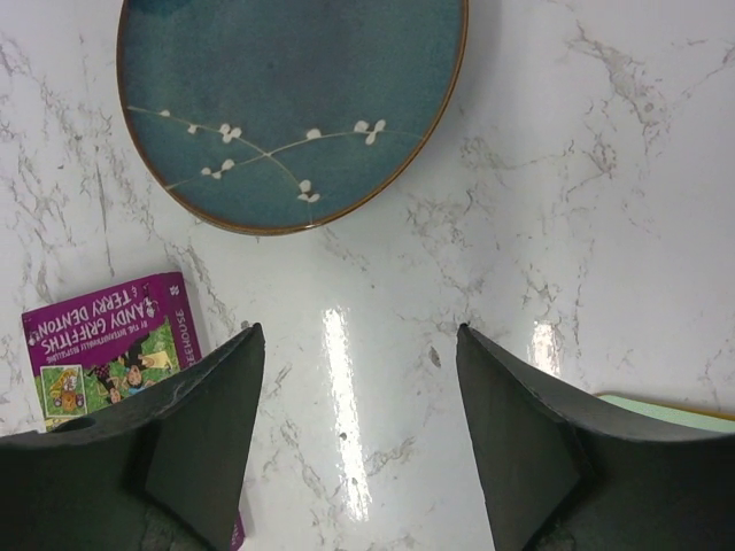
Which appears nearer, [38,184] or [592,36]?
[592,36]

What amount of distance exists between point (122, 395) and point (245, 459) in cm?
23.4

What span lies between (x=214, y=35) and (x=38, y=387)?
283 mm

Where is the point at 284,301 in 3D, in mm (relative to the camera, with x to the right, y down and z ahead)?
(-54, 16, 298)

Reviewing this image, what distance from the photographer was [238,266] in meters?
0.306

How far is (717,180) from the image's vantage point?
0.225 m

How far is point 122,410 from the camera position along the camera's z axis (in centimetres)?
8.3

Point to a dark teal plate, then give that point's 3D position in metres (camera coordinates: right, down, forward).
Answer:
(288, 103), at (-0.046, -0.105, 0.272)

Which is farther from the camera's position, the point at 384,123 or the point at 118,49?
the point at 118,49

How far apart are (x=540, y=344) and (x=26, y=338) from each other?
0.360 metres

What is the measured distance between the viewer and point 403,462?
0.921 feet

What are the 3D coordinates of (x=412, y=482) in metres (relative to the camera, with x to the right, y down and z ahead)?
(0.030, 0.129, 0.280)

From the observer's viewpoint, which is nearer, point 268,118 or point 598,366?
point 598,366

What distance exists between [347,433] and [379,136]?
185 mm

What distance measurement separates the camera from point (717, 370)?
229 mm

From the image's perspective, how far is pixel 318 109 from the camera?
266mm

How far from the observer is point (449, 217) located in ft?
0.865

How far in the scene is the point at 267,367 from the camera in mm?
304

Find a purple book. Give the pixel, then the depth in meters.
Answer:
[109,350], 0.311 meters
